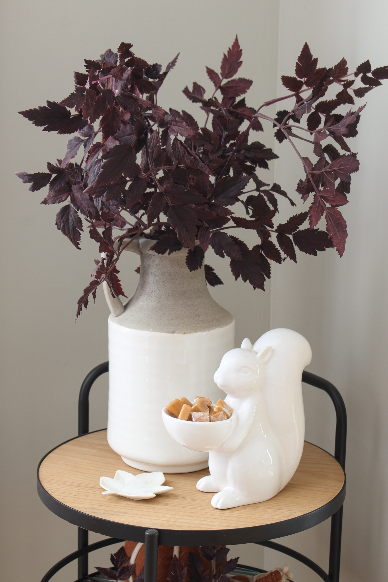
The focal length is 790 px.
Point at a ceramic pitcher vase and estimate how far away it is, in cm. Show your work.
Position in the image: (161, 357)
Opposite edges: (147, 469), (177, 251)
Span in the image = sqrt((177 - 147)^2 + (469 - 251)^2) = 220 px
Real span ≈ 30.6 cm
Depth = focal length * real span / span in the image = 790 * 30.6 / 220 = 109.9 cm
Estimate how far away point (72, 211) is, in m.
1.030
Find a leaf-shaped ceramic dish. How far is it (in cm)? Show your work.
Position in the image: (135, 485)
Opposite edges: (100, 485), (173, 488)
Span in the image = sqrt((173 - 100)^2 + (488 - 485)^2) = 73 px
Real span ≈ 9.8 cm
Depth = focal length * real span / span in the image = 790 * 9.8 / 73 = 106.1 cm
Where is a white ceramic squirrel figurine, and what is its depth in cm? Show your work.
Position in the image: (259, 419)
Opposite edges: (238, 505), (280, 329)
Span in the image = sqrt((280 - 238)^2 + (505 - 329)^2) = 181 px
Real span ≈ 23.3 cm
Depth = focal length * real span / span in the image = 790 * 23.3 / 181 = 101.7 cm
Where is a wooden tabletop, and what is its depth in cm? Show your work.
Position in the image: (185, 500)
Opposite edges: (38, 488), (338, 507)
Span in the image = sqrt((338 - 38)^2 + (507 - 488)^2) = 301 px
Real span ≈ 39.0 cm
Depth = focal length * real span / span in the image = 790 * 39.0 / 301 = 102.4 cm
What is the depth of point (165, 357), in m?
1.068
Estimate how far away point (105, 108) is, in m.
0.901
